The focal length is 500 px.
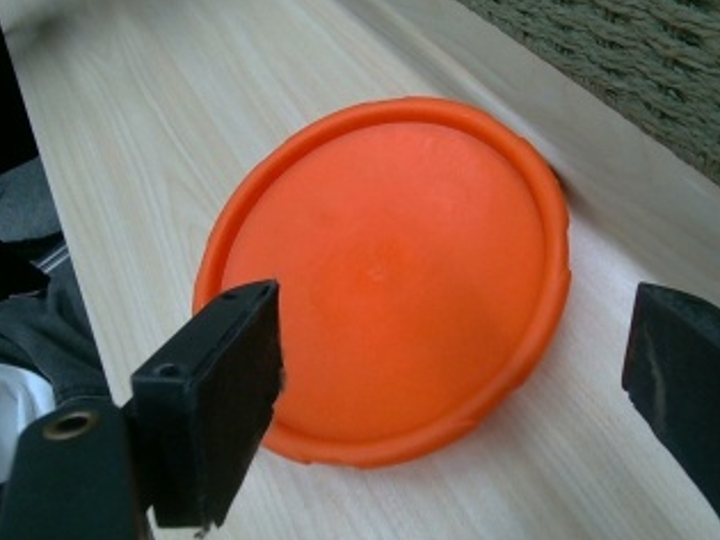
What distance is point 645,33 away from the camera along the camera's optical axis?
0.156 meters

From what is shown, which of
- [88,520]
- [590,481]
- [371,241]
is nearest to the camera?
[88,520]

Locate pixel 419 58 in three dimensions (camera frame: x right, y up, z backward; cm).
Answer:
(3.1, 10.8, -25.1)

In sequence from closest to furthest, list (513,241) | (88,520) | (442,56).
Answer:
(88,520), (513,241), (442,56)

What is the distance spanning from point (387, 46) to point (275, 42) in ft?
0.257

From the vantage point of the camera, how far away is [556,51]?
8.12 inches

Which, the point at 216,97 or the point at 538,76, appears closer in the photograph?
the point at 538,76

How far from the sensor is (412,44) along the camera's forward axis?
0.844ft

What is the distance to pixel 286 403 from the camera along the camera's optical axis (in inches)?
7.38

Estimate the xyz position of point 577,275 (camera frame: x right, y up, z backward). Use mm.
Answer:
(80, -2, -176)

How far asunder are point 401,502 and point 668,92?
0.556 feet

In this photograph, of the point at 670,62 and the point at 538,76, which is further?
the point at 538,76

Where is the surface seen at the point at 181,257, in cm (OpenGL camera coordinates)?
(-9.0, 0.6, -26.0)

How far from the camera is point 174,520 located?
0.071 metres

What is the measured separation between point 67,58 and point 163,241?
0.221 meters

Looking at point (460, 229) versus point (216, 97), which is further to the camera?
point (216, 97)

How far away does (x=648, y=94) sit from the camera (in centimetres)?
17.2

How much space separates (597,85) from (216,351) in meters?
0.191

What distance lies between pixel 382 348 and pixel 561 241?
75mm

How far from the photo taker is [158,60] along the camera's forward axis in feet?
1.128

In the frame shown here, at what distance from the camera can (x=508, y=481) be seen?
0.158m

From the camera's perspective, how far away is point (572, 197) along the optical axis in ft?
0.619

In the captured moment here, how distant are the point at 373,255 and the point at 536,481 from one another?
0.336 feet
